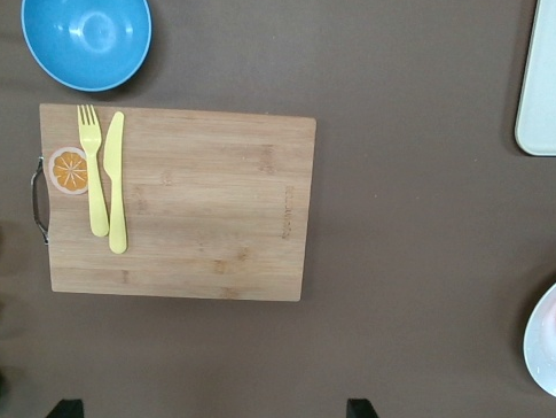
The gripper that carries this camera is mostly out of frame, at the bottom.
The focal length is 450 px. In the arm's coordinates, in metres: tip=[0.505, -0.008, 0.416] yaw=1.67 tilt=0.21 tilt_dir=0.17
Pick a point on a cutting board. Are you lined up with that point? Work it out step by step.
Cutting board: pixel (216, 183)
Going straight down, the gripper lands at: (230, 192)
Error right in the picture ≈ -0.018 m
Error up in the picture ≈ 0.012 m
Picture right, in the arm's axes = (cos(yaw), sin(yaw)) = (cos(1.67), sin(1.67)) = (-0.099, 0.995)
Picture up, in the arm's axes = (-sin(yaw), cos(yaw)) = (-0.995, -0.099)
Move = error right × picture right + error up × picture up = -0.018 × (-0.099, 0.995) + 0.012 × (-0.995, -0.099) = (-0.010, -0.019) m
Goal = tip + move = (0.505, -0.008) + (-0.010, -0.019) = (0.495, -0.027) m
Distance to move = √((-0.010)² + (-0.019)²) = 0.021 m
Lined up (within 0.02 m)? 0.021 ≥ 0.02, so no
